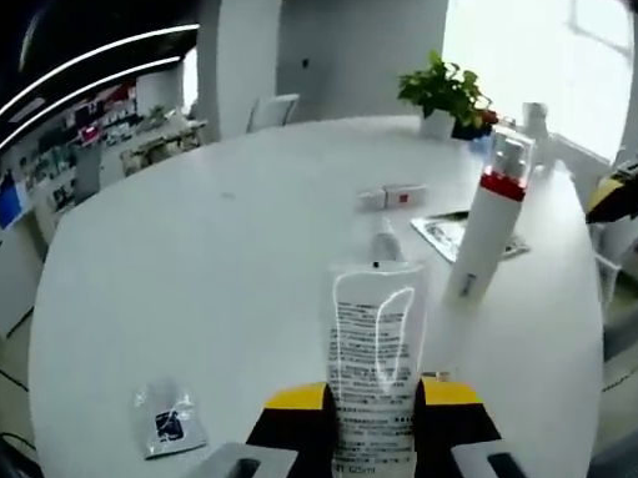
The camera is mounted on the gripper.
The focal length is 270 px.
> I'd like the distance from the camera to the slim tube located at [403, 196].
0.387 metres
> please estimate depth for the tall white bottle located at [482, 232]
0.176 metres
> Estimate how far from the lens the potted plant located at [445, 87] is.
0.815 metres
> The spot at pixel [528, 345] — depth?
0.171 metres
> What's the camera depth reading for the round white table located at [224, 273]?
0.278 metres
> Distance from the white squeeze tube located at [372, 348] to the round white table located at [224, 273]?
0.214 metres
